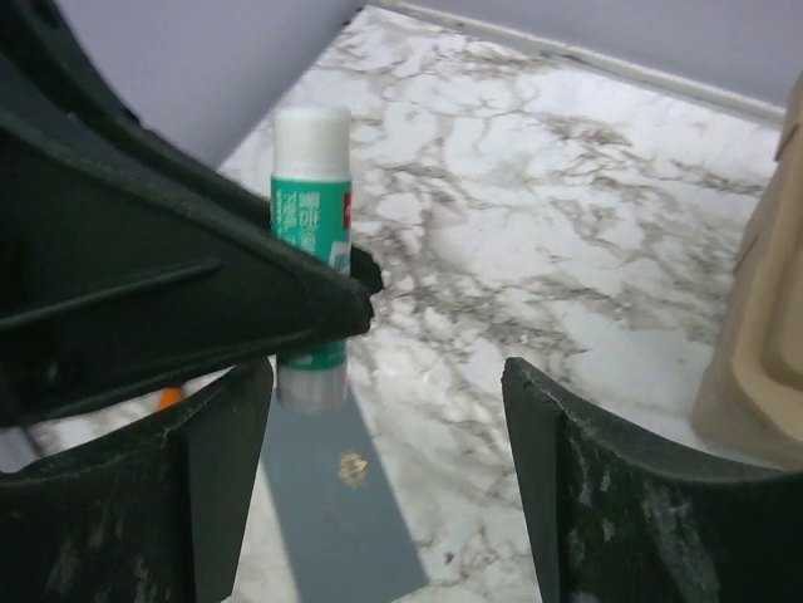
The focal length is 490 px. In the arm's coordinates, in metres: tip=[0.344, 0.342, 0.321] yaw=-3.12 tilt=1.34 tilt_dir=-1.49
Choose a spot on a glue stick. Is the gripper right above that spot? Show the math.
Glue stick: pixel (310, 182)
Going straight down, the gripper lands at: (386, 369)
Error right in the image ≈ 0.001 m
Error up in the image ≈ 0.025 m
Image right, in the arm's axes = (cos(yaw), sin(yaw)) = (cos(-3.12), sin(-3.12)) = (-1.000, -0.022)
Image up, in the arm's axes = (-sin(yaw), cos(yaw)) = (0.022, -1.000)
Move = error right × image right + error up × image up = 0.001 × (-1.000, -0.022) + 0.025 × (0.022, -1.000) = (0.000, -0.025) m
Goal = tip + move = (0.344, 0.342) + (0.000, -0.025) = (0.344, 0.317) m
Distance to move = √(0.000² + (-0.025)²) = 0.025 m
Lined up (within 0.02 m)? 0.025 ≥ 0.02, so no
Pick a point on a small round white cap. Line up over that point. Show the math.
Small round white cap: pixel (310, 135)
Going straight down, the gripper lands at: (386, 369)
Error right in the image ≈ 0.003 m
Error up in the image ≈ 0.034 m
Image right, in the arm's axes = (cos(yaw), sin(yaw)) = (cos(-3.12), sin(-3.12)) = (-1.000, -0.022)
Image up, in the arm's axes = (-sin(yaw), cos(yaw)) = (0.022, -1.000)
Move = error right × image right + error up × image up = 0.003 × (-1.000, -0.022) + 0.034 × (0.022, -1.000) = (-0.002, -0.034) m
Goal = tip + move = (0.344, 0.342) + (-0.002, -0.034) = (0.342, 0.308) m
Distance to move = √((-0.002)² + (-0.034)²) = 0.034 m
Lined up already (within 0.02 m)? 0.034 ≥ 0.02, so no
